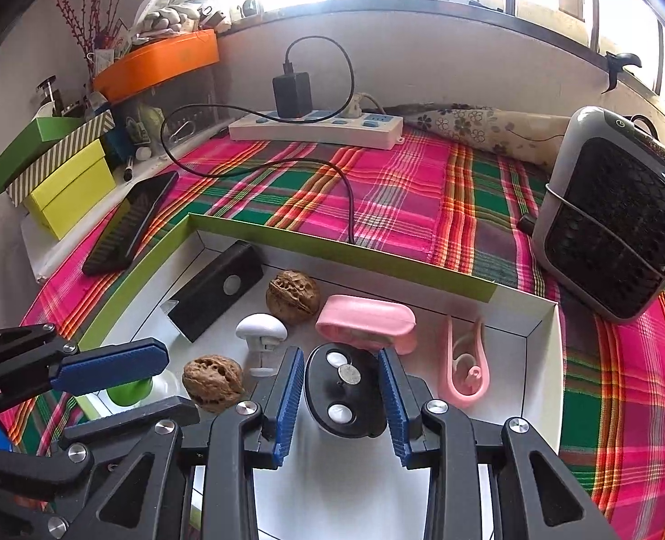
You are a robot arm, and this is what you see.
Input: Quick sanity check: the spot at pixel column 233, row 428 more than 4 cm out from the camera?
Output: Yes.
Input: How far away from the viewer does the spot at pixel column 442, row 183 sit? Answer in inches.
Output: 10.0 in or so.
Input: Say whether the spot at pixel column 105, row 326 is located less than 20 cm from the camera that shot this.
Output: Yes.
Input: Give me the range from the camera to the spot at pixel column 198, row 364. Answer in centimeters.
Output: Approximately 11.1 cm.
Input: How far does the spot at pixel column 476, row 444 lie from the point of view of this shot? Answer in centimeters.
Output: It's roughly 6.1 cm from the lens.
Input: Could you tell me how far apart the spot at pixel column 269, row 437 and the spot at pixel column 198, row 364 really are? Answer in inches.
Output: Roughly 2.4 in.
